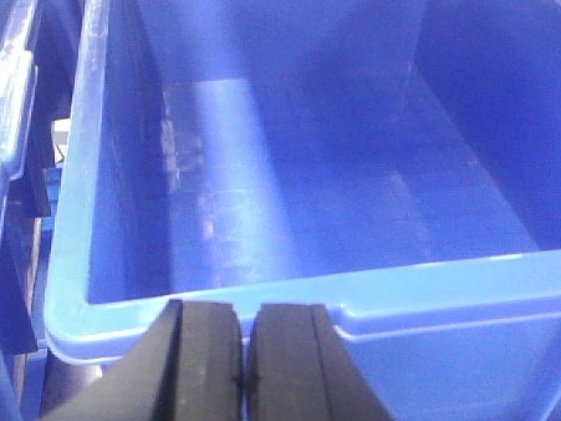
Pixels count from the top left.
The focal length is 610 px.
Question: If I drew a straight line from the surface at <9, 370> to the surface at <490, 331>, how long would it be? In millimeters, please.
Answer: 233 mm

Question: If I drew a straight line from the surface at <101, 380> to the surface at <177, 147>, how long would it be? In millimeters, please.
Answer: 521 mm

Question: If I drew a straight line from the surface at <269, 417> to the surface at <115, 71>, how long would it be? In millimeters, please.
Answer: 380 mm

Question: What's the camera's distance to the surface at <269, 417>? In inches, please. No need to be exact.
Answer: 3 in

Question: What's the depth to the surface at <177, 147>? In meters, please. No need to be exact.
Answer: 0.60 m

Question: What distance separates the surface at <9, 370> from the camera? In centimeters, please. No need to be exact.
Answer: 31 cm

